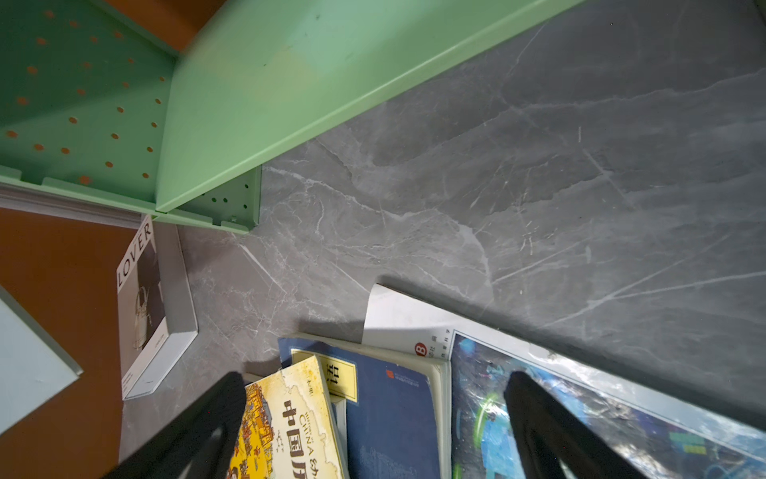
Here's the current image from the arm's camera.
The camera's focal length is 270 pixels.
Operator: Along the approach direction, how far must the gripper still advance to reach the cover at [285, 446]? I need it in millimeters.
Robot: Moving straight along its axis, the tool tip reaches the level of the cover at [285, 446] after 85 millimeters.
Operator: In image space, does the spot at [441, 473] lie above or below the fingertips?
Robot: The spot at [441, 473] appears below the fingertips in the 2D image.
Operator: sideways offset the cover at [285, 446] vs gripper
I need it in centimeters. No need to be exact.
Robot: The off-center distance of the cover at [285, 446] from the gripper centerline is 8 centimeters left.
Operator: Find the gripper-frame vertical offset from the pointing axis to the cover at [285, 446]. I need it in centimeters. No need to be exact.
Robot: The TCP, moving up or down in the gripper's frame to center on the cover at [285, 446], needs to go 20 centimeters down.
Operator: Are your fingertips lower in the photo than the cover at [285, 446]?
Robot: No.
